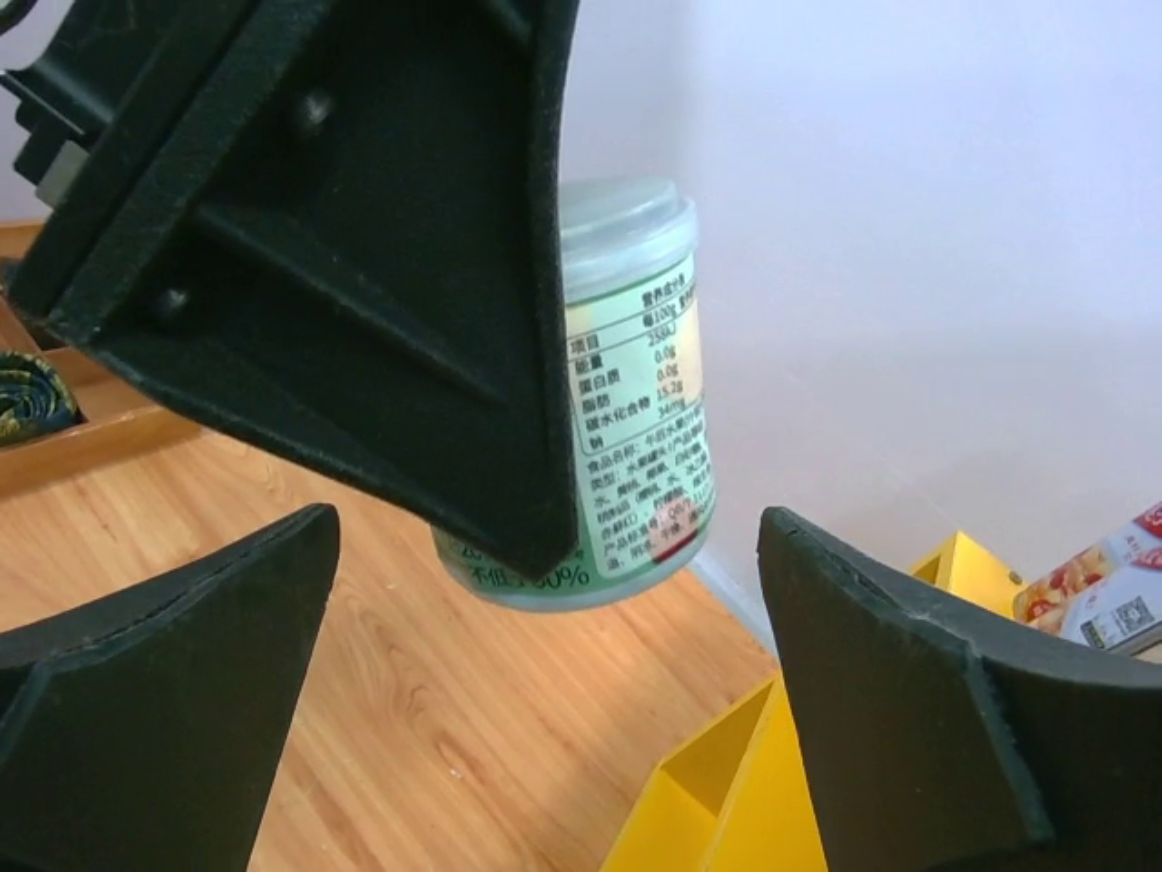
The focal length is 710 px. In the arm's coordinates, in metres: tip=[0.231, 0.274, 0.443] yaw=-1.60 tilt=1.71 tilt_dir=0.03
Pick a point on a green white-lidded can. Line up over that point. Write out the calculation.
Green white-lidded can: at (627, 227)
Spot straight below the gripper: (545, 524)
Error right in the image ≈ -0.012 m (measured parallel to the ground, though from here the point appears right of the landing spot)
Error up in the image ≈ 0.011 m
Image right, in the arm's axes = (cos(yaw), sin(yaw)) = (cos(-1.60), sin(-1.60)) = (-0.029, -1.000)
Image up, in the arm's axes = (-sin(yaw), cos(yaw)) = (1.000, -0.029)
Move = error right × image right + error up × image up = -0.012 × (-0.029, -1.000) + 0.011 × (1.000, -0.029) = (0.011, 0.012) m
Goal = tip + move = (0.231, 0.274) + (0.011, 0.012) = (0.242, 0.286) m
Length of the move = √(0.011² + 0.012²) = 0.016 m
Lined up before the move (within 0.02 m)? 0.016 < 0.02, so yes
